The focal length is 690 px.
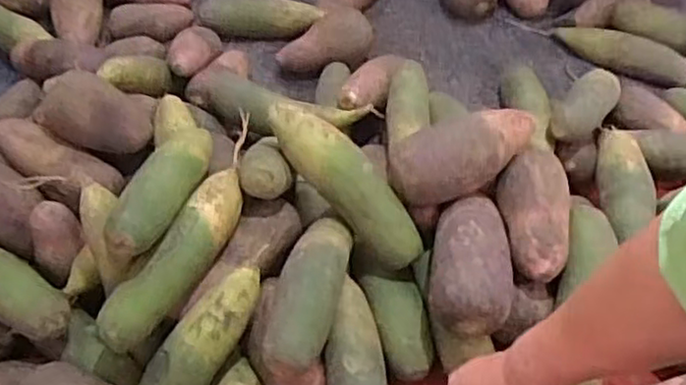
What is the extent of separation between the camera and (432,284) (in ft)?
2.177

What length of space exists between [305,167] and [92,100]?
25.1 centimetres

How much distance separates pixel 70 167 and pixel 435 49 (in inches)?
22.31

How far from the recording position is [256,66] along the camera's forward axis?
102.9 cm

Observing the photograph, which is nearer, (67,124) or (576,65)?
(67,124)

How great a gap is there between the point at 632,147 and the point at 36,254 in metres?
0.666

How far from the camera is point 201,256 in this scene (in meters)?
0.660

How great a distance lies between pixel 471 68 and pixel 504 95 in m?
0.080

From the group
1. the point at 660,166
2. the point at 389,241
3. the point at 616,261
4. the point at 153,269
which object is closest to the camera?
the point at 616,261

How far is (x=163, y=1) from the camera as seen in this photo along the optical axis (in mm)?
1086

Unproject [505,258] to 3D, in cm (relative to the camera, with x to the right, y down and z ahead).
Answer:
(15.2, 6.2, 65.1)

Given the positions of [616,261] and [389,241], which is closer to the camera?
[616,261]

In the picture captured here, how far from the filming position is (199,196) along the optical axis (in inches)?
26.46

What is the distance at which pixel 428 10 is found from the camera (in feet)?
3.727

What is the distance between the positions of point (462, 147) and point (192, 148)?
27.1 centimetres

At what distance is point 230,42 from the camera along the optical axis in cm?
107.2

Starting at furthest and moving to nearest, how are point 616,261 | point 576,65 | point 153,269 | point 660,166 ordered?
point 576,65 > point 660,166 > point 153,269 > point 616,261

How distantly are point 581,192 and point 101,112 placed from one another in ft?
1.861

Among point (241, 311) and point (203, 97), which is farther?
point (203, 97)

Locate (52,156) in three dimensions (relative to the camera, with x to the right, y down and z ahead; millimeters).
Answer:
(-311, -38, 744)

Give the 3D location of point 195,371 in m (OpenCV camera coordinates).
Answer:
(-0.134, 0.162, 0.629)

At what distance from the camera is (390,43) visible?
1.038m

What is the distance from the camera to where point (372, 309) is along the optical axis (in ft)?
2.338
